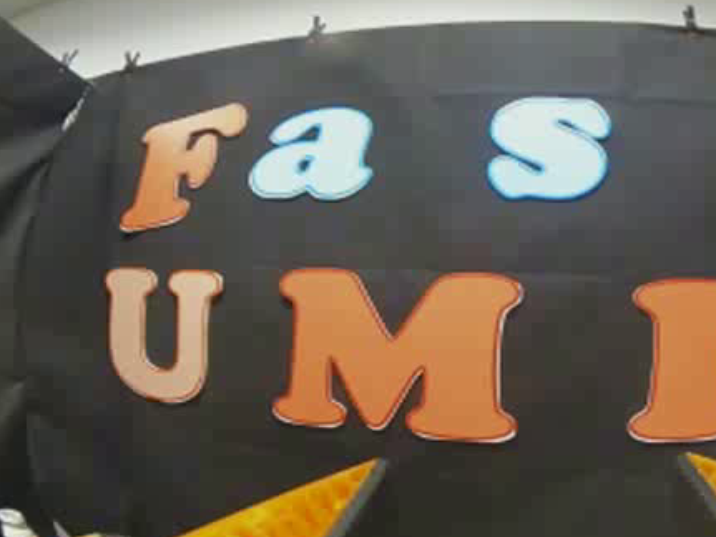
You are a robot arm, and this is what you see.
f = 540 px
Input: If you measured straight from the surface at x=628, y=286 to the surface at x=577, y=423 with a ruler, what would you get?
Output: Looks like 23 cm.
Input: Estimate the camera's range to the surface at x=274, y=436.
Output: The surface at x=274, y=436 sits about 81 cm away.
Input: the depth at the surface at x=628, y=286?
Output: It's 70 cm away.
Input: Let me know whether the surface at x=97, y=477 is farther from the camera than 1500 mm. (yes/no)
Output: No.
